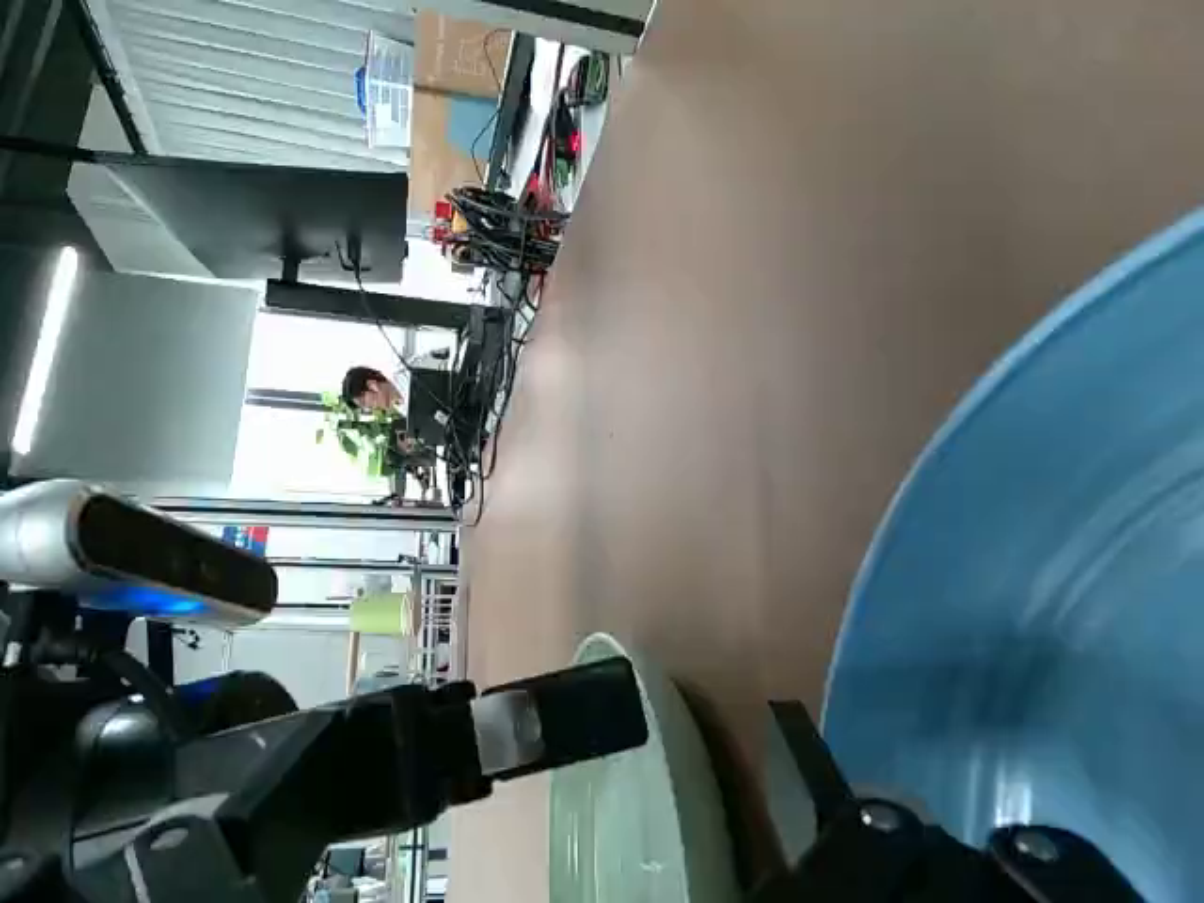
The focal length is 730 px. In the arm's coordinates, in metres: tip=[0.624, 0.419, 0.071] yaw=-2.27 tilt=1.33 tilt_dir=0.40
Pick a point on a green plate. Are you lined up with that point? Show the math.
Green plate: pixel (636, 817)
Where the gripper would land if it went straight down: (870, 707)
Offset right in the picture: about -0.178 m
Offset up in the picture: about -0.044 m
Picture right, in the arm's axes = (cos(yaw), sin(yaw)) = (cos(-2.27), sin(-2.27)) = (-0.644, -0.765)
Picture up, in the arm's axes = (-sin(yaw), cos(yaw)) = (0.765, -0.644)
Move = offset right * picture right + offset up * picture up = -0.178 * (-0.644, -0.765) + (-0.044) * (0.765, -0.644) = (0.081, 0.165) m
Target = tip + move = (0.624, 0.419) + (0.081, 0.165) = (0.705, 0.584) m
Length of the move = sqrt(0.081^2 + 0.165^2) = 0.184 m
Lined up (within 0.02 m)? 0.184 >= 0.02, so no
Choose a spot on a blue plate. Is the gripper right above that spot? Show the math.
Blue plate: pixel (1018, 676)
Where the gripper would land if it went straight down: (870, 707)
Offset right in the picture: about 0.051 m
Offset up in the picture: about 0.005 m
Picture right, in the arm's axes = (cos(yaw), sin(yaw)) = (cos(-2.27), sin(-2.27)) = (-0.644, -0.765)
Picture up, in the arm's axes = (-sin(yaw), cos(yaw)) = (0.765, -0.644)
Move = offset right * picture right + offset up * picture up = 0.051 * (-0.644, -0.765) + 0.005 * (0.765, -0.644) = (-0.029, -0.042) m
Target = tip + move = (0.624, 0.419) + (-0.029, -0.042) = (0.595, 0.377) m
Length of the move = sqrt((-0.029)^2 + (-0.042)^2) = 0.051 m
Lined up (within 0.02 m)? 0.051 >= 0.02, so no
